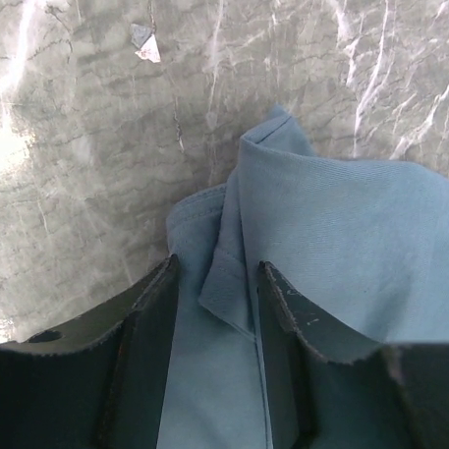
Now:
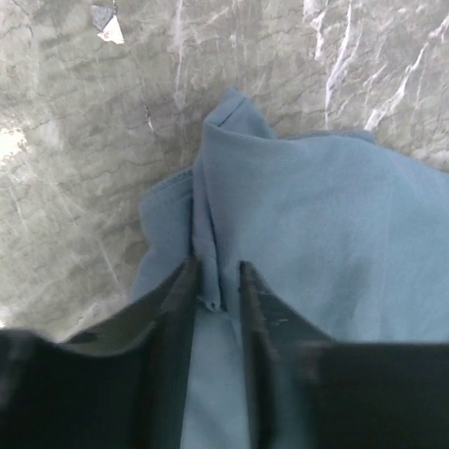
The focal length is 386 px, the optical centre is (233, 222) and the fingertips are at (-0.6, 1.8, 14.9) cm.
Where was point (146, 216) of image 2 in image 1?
[172, 228]
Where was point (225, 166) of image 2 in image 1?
[261, 182]
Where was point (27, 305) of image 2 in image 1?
[46, 321]
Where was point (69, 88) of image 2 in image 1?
[103, 104]
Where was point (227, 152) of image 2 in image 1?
[264, 169]
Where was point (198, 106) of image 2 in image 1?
[230, 127]
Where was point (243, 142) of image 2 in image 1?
[282, 159]
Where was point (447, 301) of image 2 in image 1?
out of view
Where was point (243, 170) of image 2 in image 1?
[280, 187]
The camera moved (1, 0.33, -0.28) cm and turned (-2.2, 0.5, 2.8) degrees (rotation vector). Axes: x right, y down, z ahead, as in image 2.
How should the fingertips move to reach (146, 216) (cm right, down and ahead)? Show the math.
Same point in image 1: (172, 228)
Lens distortion: small
Without the rotation = (172, 228) rotated by (2.2, -0.5, -2.8) degrees = (169, 216)
Shift in x = 169 - 146 = 23 px
Pixels from centre = 169 - 233 = -64 px
Depth = (focal length · move right - pixels from centre · move ahead) / shift = (386 · 1 - (-64) · (-0.28)) / 23 = (386 - 17.92) / 23 = 368.08 / 23 = 16.0 cm
Right of the camera = (x - centre x) · depth / focal length = (146 - 233) · 16.0 / 386 = -3.6 cm
Down from the camera = (y - centre y) · depth / focal length = (216 - 222) · 16.0 / 386 = -0.2 cm
Offset = (right, down, depth) - fingertips = (-3.6, -0.2, 16.0) - (-0.6, 1.8, 14.9) = (-3.0, -2.0, 1.1) cm
Between the fingers? no
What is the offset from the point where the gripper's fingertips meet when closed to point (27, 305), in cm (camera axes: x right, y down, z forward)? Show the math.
Same point in image 1: (46, 321)
Lens distortion: small
Without the rotation = (46, 321) rotated by (2.2, -0.5, -2.8) degrees = (48, 315)
Shift in x = 48 - 27 = 21 px
Pixels from centre = 48 - 233 = -185 px
Depth = (focal length · move right - pixels from centre · move ahead) / shift = (386 · 1 - (-185) · (-0.28)) / 21 = (386 - 51.8) / 21 = 334.2 / 21 = 15.9 cm
Right of the camera = (x - centre x) · depth / focal length = (27 - 233) · 15.9 / 386 = -8.5 cm
Down from the camera = (y - centre y) · depth / focal length = (305 - 222) · 15.9 / 386 = 3.4 cm
Offset = (right, down, depth) - fingertips = (-8.5, 3.4, 15.9) - (-0.6, 1.8, 14.9) = (-7.9, 1.6, 1.0) cm
Between the fingers? no
